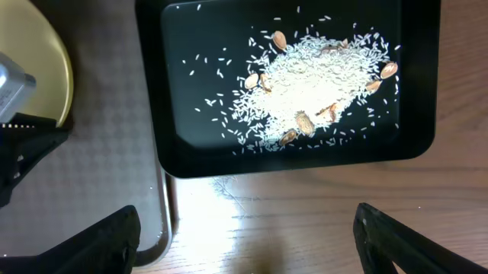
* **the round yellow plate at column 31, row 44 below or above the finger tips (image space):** Above
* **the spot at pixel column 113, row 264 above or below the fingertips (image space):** Below
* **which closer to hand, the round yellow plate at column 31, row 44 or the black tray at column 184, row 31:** The black tray
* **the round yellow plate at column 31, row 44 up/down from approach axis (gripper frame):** 51 mm up
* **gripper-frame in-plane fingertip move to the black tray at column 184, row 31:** 62 mm left, then 63 mm up
